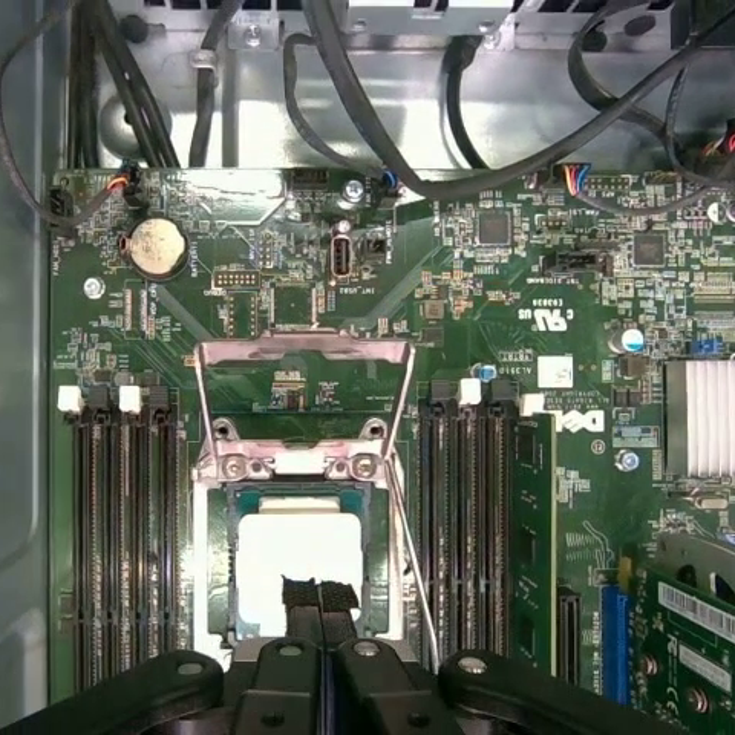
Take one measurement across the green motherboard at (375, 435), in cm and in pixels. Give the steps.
Real size ≈ 22.9 cm
Endpoints: (51, 433), (670, 438)
Size in the image = √((670 − 51)² + (438 − 433)²) = 619 px
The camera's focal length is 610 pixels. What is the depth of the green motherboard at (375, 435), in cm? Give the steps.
Depth = focal length × real size ÷ size in the image = 610 × 22.9 ÷ 619 = 22.6 cm
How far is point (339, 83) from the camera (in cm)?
16.4
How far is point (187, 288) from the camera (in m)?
0.224
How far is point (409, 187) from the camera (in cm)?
20.5
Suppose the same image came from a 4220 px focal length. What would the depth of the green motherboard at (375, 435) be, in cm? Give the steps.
Depth = focal length × real size ÷ size in the image = 4220 × 22.9 ÷ 619 = 156.1 cm
